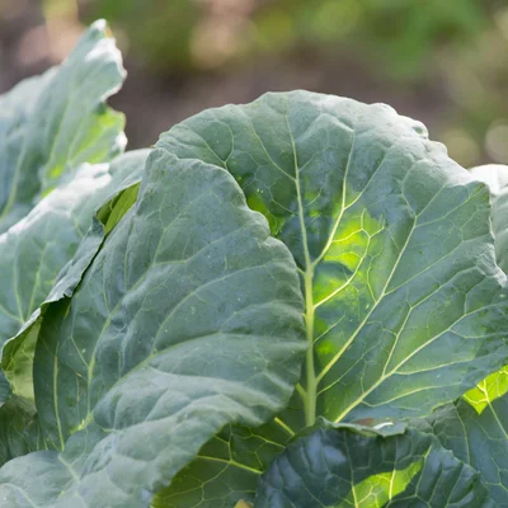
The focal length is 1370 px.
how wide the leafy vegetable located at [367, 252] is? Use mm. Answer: 271mm.
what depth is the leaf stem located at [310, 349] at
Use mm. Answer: 888mm.
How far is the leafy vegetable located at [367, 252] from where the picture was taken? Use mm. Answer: 894mm.
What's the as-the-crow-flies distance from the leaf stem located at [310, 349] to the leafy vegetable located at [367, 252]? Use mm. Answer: 74mm.
